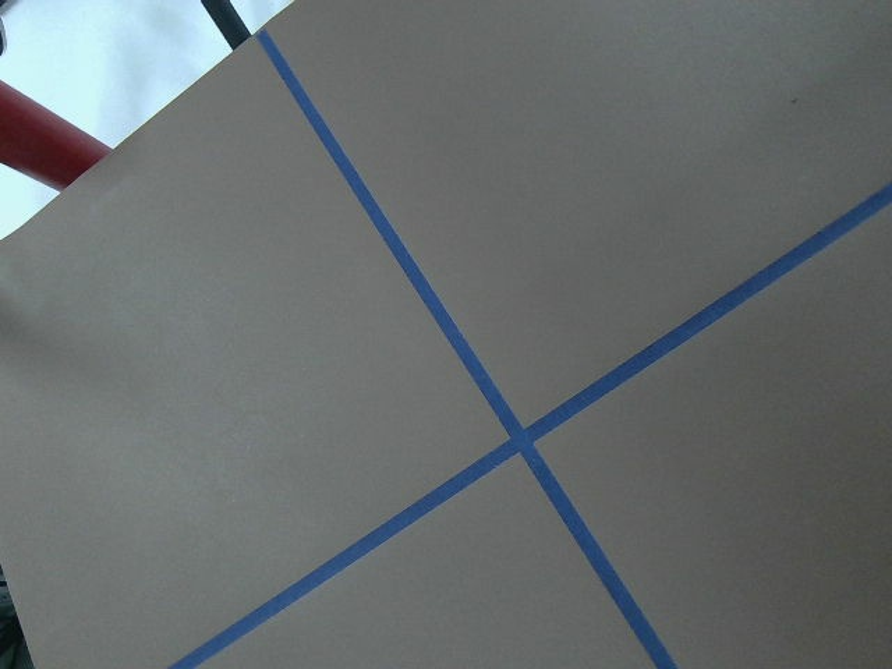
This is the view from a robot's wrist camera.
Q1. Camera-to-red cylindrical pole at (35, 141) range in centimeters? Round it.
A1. 55

